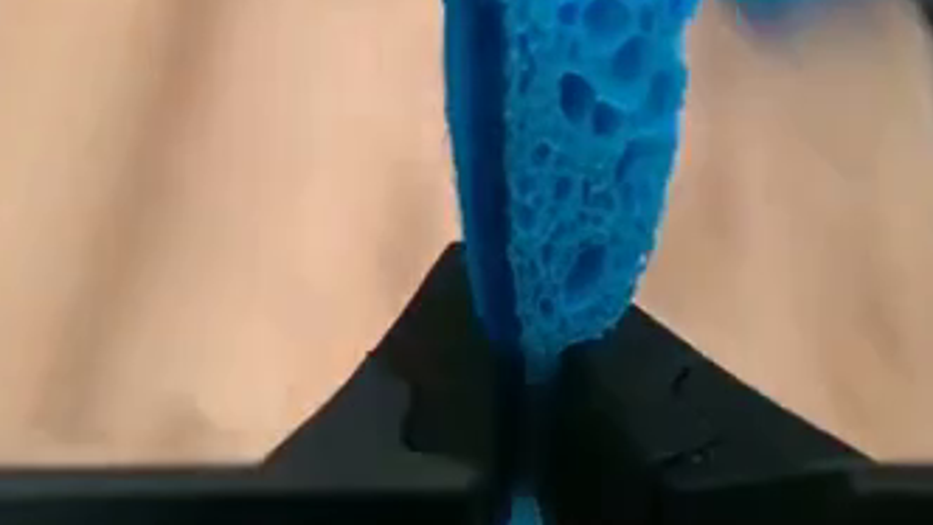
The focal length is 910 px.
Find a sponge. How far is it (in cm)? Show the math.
Location: (563, 15)
Endpoints: (456, 168), (675, 158)
Apparent size = √((675 - 456)² + (168 - 158)²) = 219 px
Real size ≈ 1.7 cm
Distance from the camera = focal length × real size / apparent size = 910 × 1.7 / 219 = 7.1 cm
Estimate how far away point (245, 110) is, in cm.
46.9
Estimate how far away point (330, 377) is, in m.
0.413
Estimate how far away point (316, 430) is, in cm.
6.4
